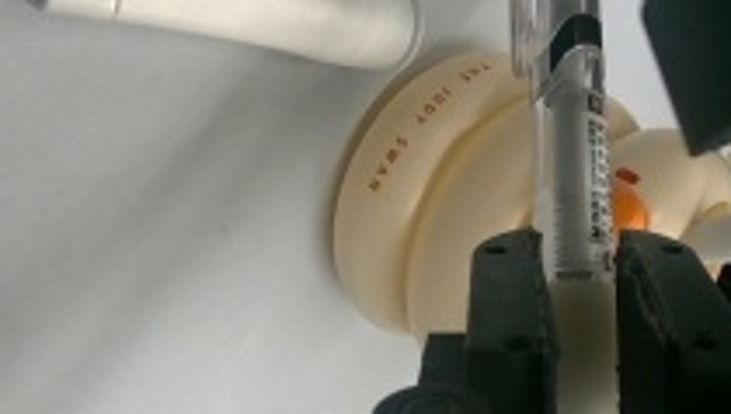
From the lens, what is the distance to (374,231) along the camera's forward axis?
0.732 feet

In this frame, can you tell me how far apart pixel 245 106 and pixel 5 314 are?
7.3 centimetres

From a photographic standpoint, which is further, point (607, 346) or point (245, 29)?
point (245, 29)

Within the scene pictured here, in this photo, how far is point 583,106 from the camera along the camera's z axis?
93 millimetres

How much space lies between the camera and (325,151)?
232 mm

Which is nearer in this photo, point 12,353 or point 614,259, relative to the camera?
point 614,259

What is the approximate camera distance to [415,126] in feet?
0.72

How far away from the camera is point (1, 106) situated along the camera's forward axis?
0.541ft

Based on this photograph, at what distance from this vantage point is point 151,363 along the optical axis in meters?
0.22

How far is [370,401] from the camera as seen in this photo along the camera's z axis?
31.7 centimetres

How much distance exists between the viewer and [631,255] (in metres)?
0.09

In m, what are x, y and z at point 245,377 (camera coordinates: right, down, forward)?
(-0.038, 0.055, 0.254)

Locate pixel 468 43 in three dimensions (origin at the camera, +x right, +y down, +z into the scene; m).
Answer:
(0.035, -0.055, 0.254)

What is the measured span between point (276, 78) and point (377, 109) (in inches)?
1.65

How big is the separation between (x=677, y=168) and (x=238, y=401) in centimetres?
15.9

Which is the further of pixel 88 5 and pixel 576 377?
pixel 88 5

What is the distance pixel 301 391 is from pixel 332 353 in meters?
0.02

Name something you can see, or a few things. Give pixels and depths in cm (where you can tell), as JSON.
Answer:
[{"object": "clear pen", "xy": [558, 57]}, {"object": "holder", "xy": [426, 207], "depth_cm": 21.3}]
